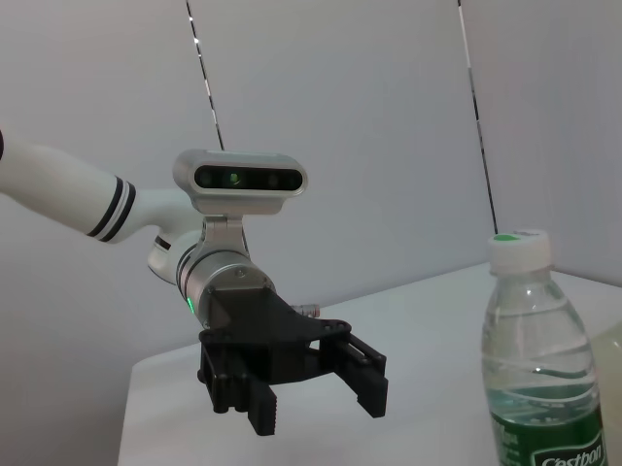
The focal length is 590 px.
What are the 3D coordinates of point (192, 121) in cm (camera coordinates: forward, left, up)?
(83.0, 17.5, 15.9)

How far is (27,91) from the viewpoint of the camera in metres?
0.773

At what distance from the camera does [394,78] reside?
895mm

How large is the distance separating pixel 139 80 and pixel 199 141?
112 mm

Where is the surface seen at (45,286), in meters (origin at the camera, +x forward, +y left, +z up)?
(0.810, 0.371, -0.072)

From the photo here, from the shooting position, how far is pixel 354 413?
54.2cm

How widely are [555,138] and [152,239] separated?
56.8cm

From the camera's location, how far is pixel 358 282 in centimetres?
92.7

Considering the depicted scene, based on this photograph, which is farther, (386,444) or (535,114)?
(535,114)

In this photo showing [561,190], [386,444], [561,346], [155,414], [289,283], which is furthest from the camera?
[289,283]

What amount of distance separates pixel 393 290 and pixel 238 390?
64.3cm

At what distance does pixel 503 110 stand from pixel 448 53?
126 millimetres

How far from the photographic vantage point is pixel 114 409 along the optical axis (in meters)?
0.852

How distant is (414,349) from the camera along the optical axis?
0.664m

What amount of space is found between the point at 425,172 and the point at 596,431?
0.647 m

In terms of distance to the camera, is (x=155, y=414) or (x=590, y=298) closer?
(x=155, y=414)

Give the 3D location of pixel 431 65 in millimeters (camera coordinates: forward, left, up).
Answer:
(906, -174, 259)

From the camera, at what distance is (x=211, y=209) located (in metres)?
0.395

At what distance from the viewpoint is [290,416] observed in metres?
0.562

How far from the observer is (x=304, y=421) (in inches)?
21.51

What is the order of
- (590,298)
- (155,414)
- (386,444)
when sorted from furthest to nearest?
(590,298), (155,414), (386,444)

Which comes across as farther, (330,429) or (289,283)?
(289,283)

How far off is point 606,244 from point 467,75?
1.115 feet
